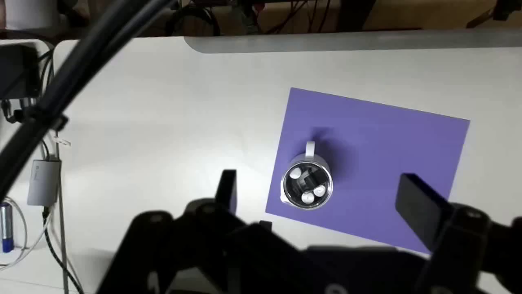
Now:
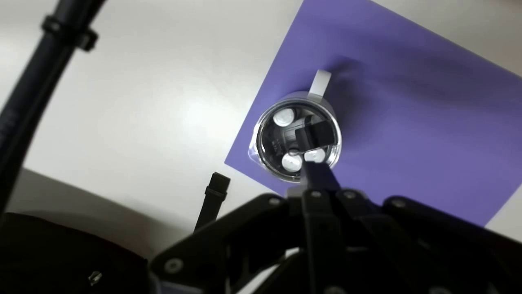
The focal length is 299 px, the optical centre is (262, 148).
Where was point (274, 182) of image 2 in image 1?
[301, 216]
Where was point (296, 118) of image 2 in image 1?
[302, 171]
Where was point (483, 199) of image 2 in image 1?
[437, 189]
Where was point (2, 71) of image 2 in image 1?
[108, 192]
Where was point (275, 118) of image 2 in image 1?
[290, 175]
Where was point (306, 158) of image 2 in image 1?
[315, 193]
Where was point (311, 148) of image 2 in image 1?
[316, 186]
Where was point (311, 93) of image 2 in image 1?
[307, 155]
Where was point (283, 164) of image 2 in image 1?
[303, 200]
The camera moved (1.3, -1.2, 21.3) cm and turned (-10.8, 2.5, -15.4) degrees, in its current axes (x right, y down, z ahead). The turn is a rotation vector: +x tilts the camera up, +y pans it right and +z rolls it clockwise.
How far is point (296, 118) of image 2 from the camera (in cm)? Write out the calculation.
Same point in image 1: (302, 171)
Lens distortion: small
Without the rotation = (302, 171) rotated by (10.8, -2.5, 15.4) degrees = (289, 123)
Shift in x = 289 - 296 = -7 px, too small to triangulate
Depth by eye ~ 30.2 cm
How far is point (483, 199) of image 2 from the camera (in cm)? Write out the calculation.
Same point in image 1: (437, 189)
Lens distortion: small
Without the rotation = (437, 189) rotated by (10.8, -2.5, 15.4) degrees = (408, 174)
Shift in x = 408 - 483 = -75 px
Pixels from centre = 408 - 262 = 146 px
Depth = (focal length * move right - pixels from centre * move ahead) / shift = (299 * 1.3 - 146 * 21.3) / (-75) = (388.7 - 3109.8) / (-75) = -2721.1 / (-75) = 36.3 cm
